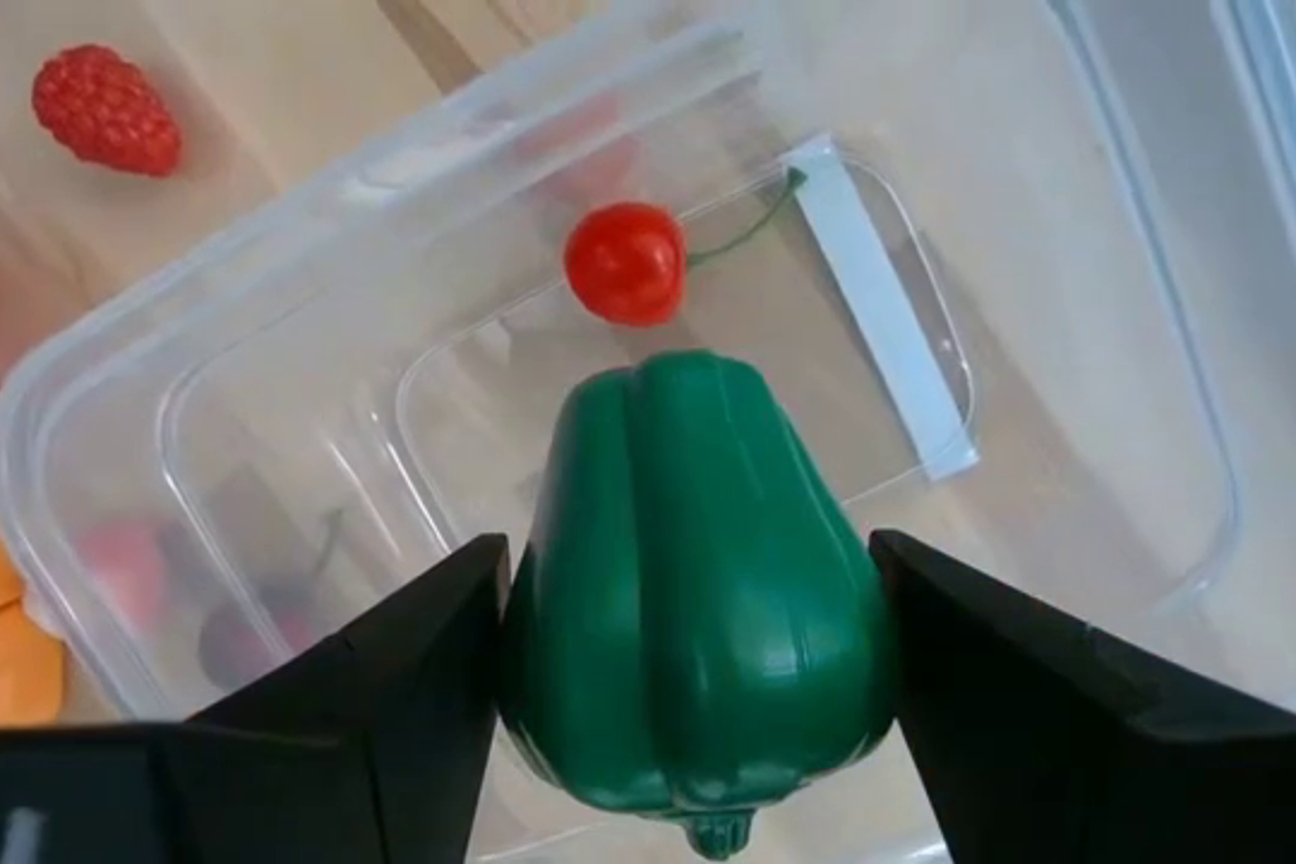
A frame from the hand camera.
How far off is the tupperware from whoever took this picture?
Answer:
about 7.1 inches
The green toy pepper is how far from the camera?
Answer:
about 3.1 inches
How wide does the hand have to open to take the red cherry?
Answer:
about 1.0 inches
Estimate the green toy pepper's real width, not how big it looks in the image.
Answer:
about 1.7 inches
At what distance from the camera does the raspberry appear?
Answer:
about 6.4 inches
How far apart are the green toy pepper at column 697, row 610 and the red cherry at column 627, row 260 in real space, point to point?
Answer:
about 3.7 inches
